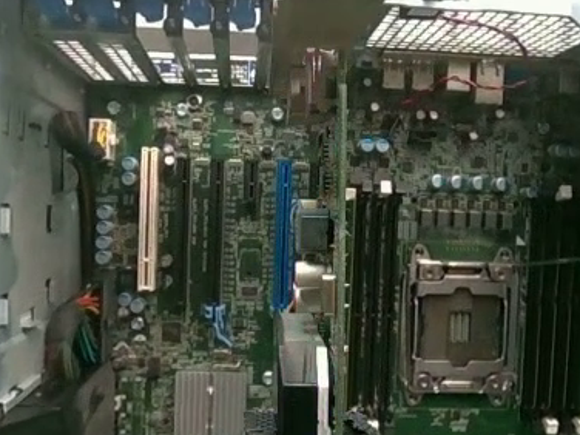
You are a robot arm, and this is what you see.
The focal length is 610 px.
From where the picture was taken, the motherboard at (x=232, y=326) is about 377 millimetres away.
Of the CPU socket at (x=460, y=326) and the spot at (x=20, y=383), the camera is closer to the spot at (x=20, y=383).
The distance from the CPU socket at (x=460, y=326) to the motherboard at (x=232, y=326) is 145 millimetres.
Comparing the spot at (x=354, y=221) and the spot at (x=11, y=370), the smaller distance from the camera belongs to the spot at (x=11, y=370).
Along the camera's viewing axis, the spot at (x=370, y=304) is 381 millimetres out.
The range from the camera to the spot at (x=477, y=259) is 390 millimetres.
